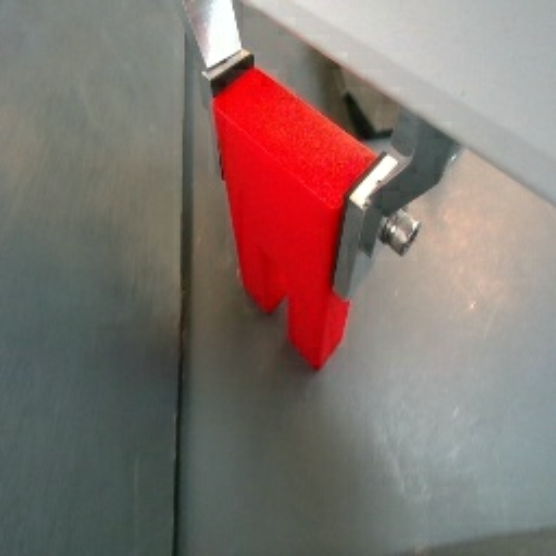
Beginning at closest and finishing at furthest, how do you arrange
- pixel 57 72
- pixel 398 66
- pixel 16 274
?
pixel 398 66 → pixel 16 274 → pixel 57 72

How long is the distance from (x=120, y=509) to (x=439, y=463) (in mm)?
148

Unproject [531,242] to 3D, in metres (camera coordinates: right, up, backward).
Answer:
(0.168, 0.017, -0.217)

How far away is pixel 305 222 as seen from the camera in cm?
12.8

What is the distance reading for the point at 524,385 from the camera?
0.588ft

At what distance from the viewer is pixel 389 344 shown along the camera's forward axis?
0.637 ft

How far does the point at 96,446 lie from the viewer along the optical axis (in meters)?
0.143

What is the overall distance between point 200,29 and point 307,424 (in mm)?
146

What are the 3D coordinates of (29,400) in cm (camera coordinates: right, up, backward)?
(-9.6, -3.7, -13.3)

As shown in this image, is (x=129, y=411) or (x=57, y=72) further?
(x=57, y=72)

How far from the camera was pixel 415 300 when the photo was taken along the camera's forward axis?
205 mm

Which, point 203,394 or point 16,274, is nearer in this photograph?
point 16,274

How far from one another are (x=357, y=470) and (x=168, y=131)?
214mm

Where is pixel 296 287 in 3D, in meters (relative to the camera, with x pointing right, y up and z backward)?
(0.012, -0.004, -0.162)

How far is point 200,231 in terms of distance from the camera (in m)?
0.238

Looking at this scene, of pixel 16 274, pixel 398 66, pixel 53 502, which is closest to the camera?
pixel 398 66

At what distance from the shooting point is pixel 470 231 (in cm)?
22.4

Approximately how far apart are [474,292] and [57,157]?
0.810ft

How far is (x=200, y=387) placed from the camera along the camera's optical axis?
0.624 feet

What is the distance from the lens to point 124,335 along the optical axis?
0.170 metres

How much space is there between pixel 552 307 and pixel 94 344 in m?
0.251

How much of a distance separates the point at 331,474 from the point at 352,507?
0.014 m

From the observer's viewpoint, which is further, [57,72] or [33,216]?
[57,72]
